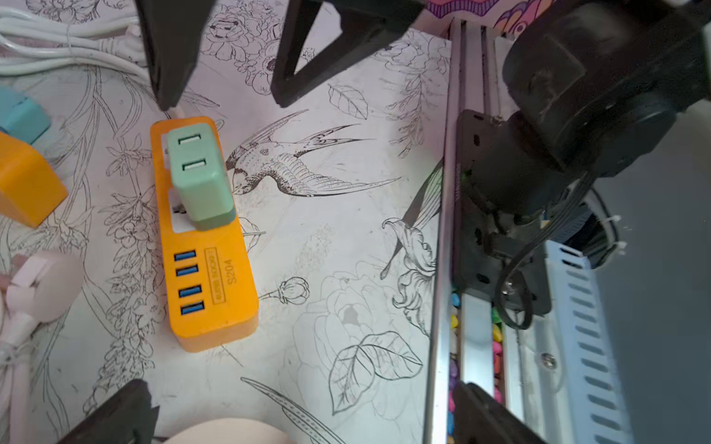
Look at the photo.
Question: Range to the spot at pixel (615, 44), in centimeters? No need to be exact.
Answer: 18 cm

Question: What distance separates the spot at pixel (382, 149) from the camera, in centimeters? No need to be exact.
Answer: 31 cm

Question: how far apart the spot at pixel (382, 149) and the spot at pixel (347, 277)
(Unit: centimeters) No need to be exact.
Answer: 14 cm

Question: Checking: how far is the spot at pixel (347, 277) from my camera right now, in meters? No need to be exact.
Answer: 0.23 m

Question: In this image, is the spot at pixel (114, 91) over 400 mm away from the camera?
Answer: No

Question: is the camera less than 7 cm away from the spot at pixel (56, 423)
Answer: No

